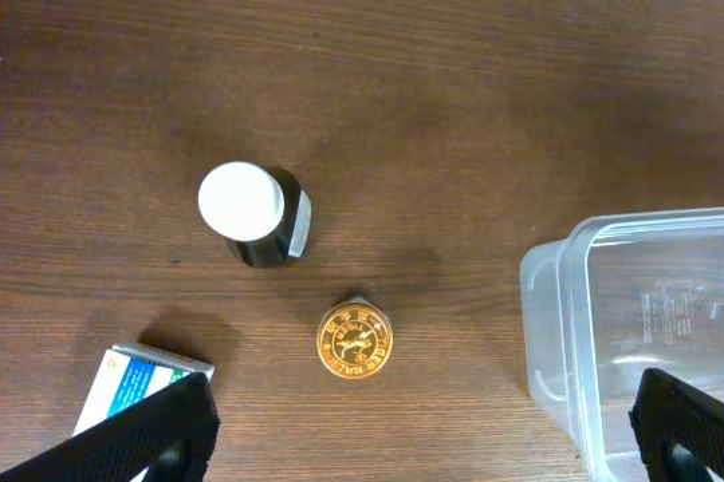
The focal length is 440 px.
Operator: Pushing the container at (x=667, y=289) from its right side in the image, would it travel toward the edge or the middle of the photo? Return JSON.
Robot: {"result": "the middle"}
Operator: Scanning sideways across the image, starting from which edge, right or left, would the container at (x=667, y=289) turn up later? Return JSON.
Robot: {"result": "left"}
